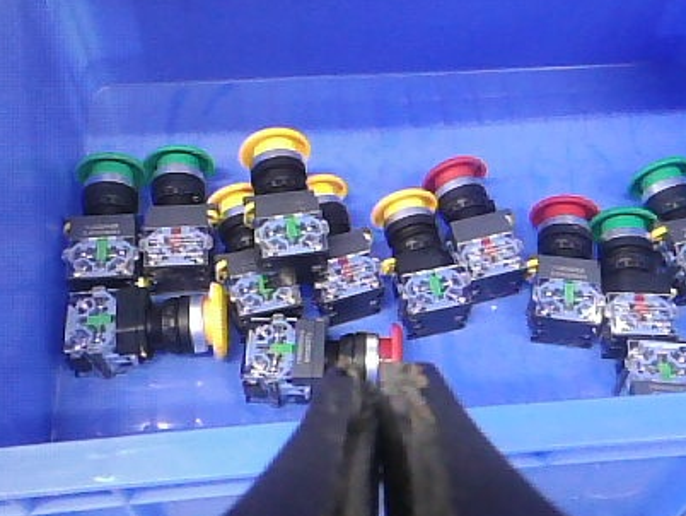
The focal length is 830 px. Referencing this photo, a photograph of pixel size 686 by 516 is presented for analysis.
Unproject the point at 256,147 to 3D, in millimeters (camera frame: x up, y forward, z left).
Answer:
(58, 440, 45)

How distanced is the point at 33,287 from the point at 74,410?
64 mm

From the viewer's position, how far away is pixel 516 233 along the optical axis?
1.559 feet

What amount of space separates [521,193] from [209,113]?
0.199 metres

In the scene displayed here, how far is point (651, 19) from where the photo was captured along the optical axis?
520mm

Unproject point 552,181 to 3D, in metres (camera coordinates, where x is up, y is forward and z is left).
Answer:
(0.046, 0.498, -0.126)

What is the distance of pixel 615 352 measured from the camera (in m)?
0.425

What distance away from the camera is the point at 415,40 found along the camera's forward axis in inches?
20.42

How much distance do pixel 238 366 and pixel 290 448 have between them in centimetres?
34.0

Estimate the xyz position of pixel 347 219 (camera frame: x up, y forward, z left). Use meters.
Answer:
(0.021, 0.453, -0.002)

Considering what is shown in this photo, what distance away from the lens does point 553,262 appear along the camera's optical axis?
0.433 meters

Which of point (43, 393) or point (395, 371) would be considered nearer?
point (395, 371)

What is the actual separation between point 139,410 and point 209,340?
48 mm

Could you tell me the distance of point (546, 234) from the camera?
0.448 m

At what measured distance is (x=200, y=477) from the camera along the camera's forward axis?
0.782 ft

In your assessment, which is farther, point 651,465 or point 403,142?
point 403,142

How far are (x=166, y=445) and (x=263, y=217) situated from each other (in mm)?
185

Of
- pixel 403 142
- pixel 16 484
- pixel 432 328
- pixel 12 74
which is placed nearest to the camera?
pixel 16 484

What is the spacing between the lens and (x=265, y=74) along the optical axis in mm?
534

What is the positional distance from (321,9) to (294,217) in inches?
5.96

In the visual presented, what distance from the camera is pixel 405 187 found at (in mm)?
496

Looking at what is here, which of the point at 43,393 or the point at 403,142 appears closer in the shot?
the point at 43,393

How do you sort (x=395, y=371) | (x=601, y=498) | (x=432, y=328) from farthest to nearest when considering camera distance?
1. (x=432, y=328)
2. (x=601, y=498)
3. (x=395, y=371)
